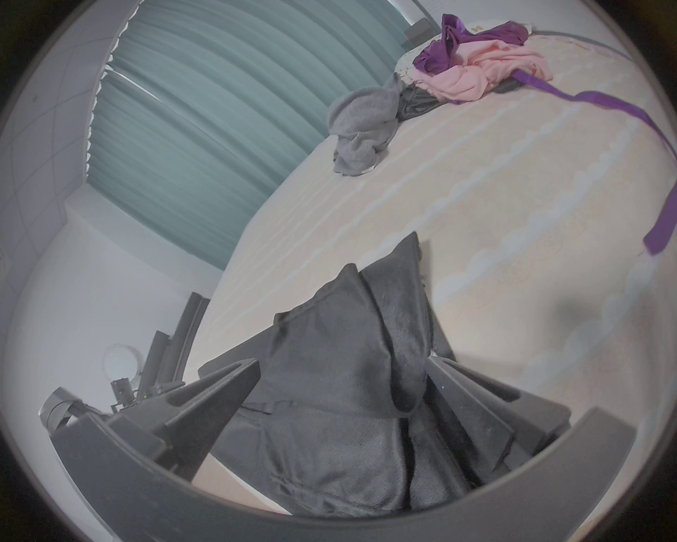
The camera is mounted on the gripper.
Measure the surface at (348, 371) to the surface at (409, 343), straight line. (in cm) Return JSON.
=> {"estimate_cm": 5.3}
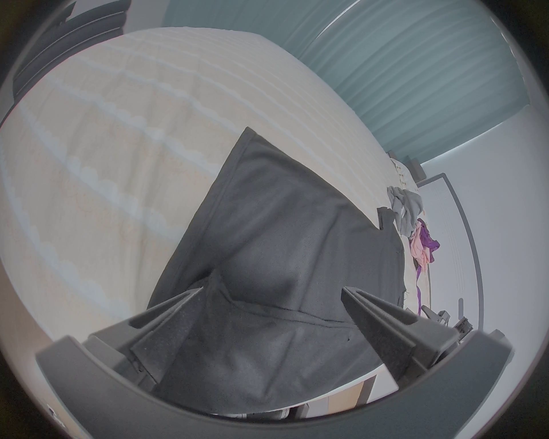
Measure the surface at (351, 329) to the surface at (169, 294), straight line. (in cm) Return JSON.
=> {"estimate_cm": 25.4}
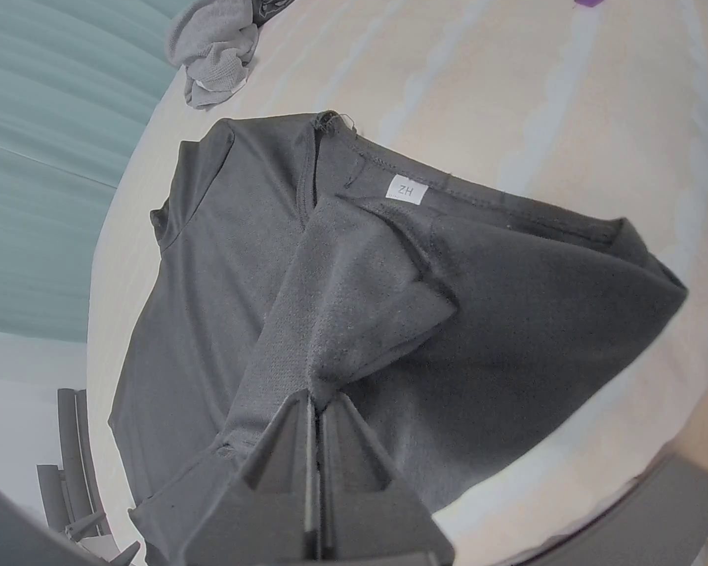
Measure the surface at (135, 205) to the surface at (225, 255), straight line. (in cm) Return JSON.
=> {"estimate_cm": 52.3}
